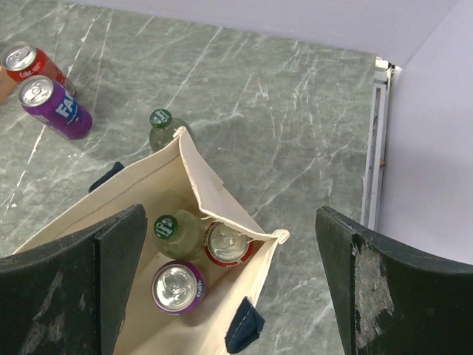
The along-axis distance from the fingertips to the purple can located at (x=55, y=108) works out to 0.278m.
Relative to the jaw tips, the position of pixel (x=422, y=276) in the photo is lower.
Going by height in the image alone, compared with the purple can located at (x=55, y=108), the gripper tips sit lower.
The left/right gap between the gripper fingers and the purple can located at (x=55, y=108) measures 0.285m to the left.
